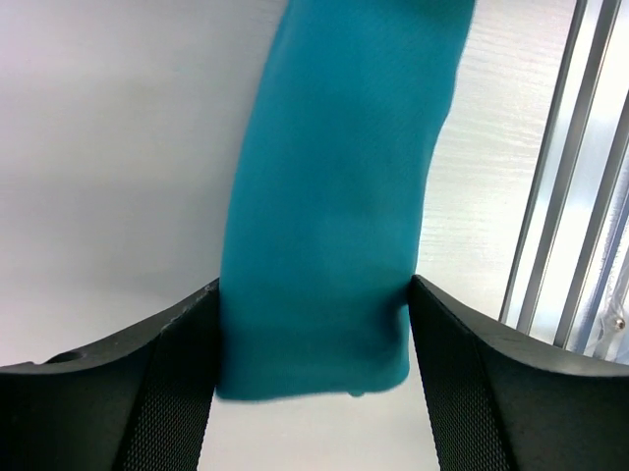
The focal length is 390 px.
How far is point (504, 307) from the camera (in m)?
0.231
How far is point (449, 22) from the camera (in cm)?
14.2
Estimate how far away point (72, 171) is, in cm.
17.0
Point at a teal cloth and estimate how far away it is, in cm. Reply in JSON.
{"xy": [355, 98], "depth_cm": 13.4}
